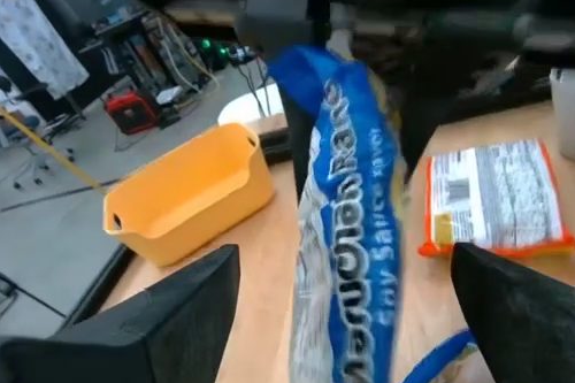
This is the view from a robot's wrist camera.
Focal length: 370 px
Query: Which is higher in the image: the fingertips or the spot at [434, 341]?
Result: the fingertips
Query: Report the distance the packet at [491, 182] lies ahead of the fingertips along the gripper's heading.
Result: approximately 8.2 in
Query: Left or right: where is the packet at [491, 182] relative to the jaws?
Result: right
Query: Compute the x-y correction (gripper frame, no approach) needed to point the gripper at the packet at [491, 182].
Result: 5.5 in to the right, 1.5 in down
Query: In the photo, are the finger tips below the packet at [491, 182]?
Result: yes
